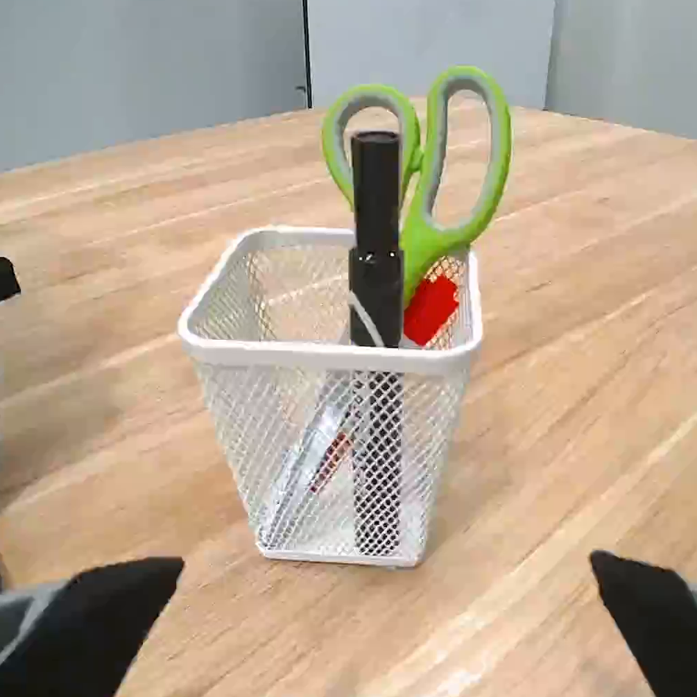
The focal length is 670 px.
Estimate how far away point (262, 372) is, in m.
0.21
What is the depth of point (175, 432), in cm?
34.5
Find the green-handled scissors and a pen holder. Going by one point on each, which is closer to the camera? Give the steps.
Green-handled scissors: pixel (426, 245), depth ≈ 25.8 cm
Pen holder: pixel (333, 431), depth ≈ 22.2 cm
Depths: 22.2 < 25.8
Closer: pen holder
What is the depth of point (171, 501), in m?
0.30
